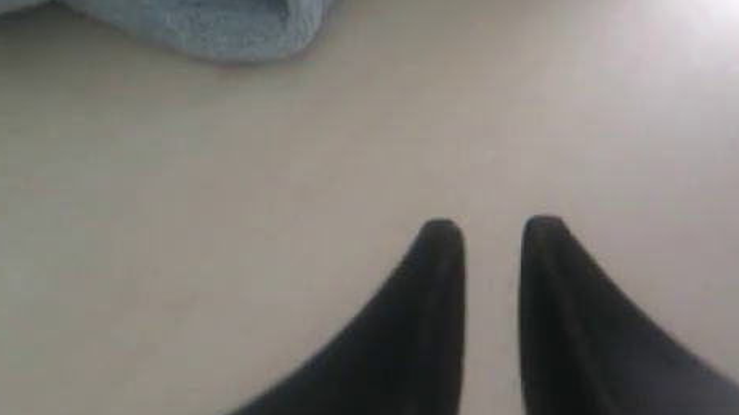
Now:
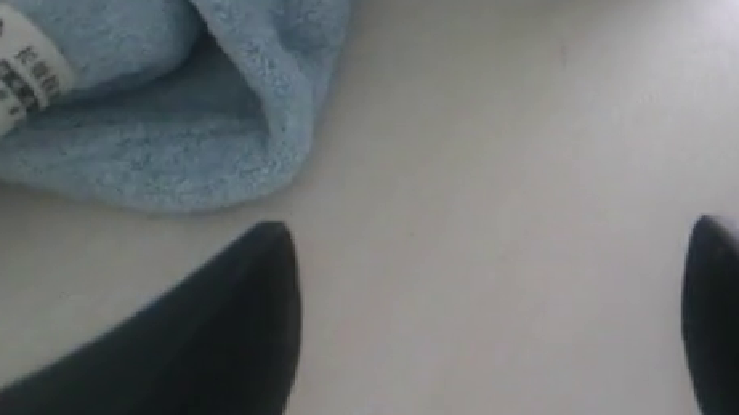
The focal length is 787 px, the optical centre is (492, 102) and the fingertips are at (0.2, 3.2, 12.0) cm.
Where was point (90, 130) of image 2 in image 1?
out of view
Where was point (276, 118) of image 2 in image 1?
out of view
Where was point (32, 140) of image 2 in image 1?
out of view
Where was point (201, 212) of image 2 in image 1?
[233, 63]
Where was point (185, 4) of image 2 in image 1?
out of view
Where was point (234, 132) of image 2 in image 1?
[263, 9]
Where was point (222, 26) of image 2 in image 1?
out of view
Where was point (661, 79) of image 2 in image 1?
[612, 35]
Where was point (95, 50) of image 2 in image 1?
out of view
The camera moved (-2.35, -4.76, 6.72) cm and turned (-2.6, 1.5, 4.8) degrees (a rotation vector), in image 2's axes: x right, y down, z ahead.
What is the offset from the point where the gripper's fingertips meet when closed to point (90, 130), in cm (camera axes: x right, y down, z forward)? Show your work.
Match in image 1: out of view, so can't triangulate
Estimated depth ≈ 19.8 cm
Right of the camera = (x - centre x) × depth / focal length = (90 - 492) × 19.8 / 787 = -10.1 cm
Down from the camera = (y - centre y) × depth / focal length = (130 - 102) × 19.8 / 787 = 0.7 cm
Offset = (right, down, depth) - fingertips = (-10.1, 0.7, 19.8) - (0.2, 3.2, 12.0) = (-10.3, -2.5, 7.8) cm
Between the fingers? no
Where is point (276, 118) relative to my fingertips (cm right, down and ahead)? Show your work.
Match in image 1: out of view, so can't triangulate
Estimated depth ≈ 21.2 cm
Right of the camera = (x - centre x) × depth / focal length = (276 - 492) × 21.2 / 787 = -5.8 cm
Down from the camera = (y - centre y) × depth / focal length = (118 - 102) × 21.2 / 787 = 0.4 cm
Offset = (right, down, depth) - fingertips = (-5.8, 0.4, 21.2) - (0.2, 3.2, 12.0) = (-6.0, -2.8, 9.2) cm
Between the fingers? no
